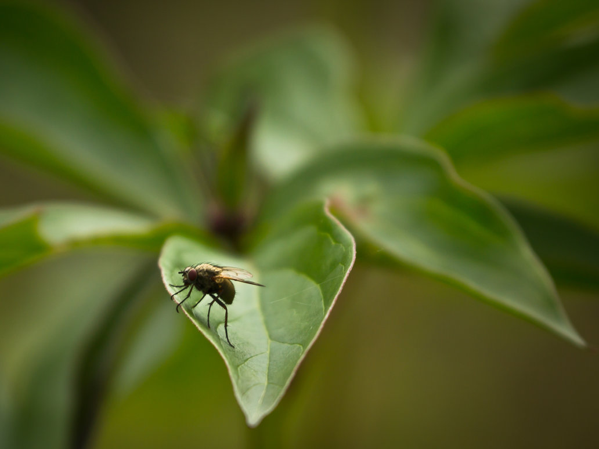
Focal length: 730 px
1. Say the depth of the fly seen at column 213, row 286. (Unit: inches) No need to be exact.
3 in.
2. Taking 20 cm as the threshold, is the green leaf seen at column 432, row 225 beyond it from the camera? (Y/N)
N.
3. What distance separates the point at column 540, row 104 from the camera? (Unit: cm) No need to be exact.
8 cm.
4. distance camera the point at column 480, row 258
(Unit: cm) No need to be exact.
7 cm.
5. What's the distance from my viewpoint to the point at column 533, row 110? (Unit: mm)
85 mm.
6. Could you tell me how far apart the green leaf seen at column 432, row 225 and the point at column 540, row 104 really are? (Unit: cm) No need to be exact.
2 cm.
